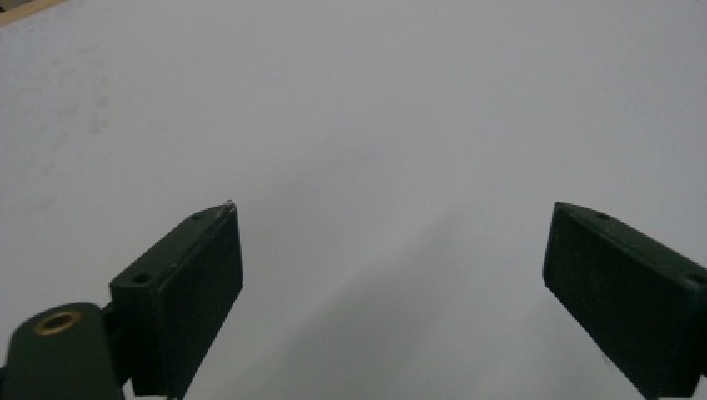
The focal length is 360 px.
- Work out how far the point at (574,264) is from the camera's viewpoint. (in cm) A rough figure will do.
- I'd say 9 cm.
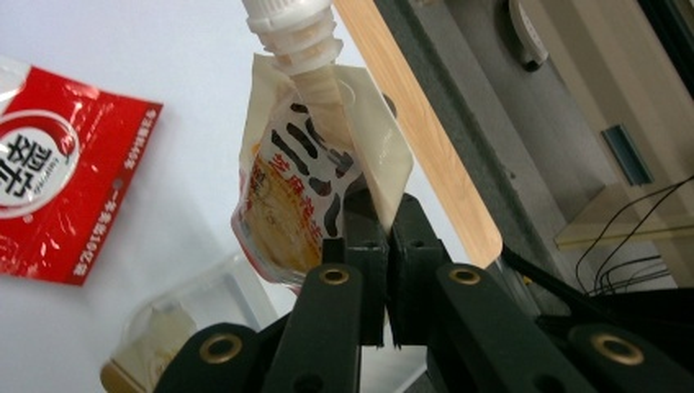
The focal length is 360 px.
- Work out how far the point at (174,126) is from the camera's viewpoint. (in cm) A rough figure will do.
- I'd say 32 cm.
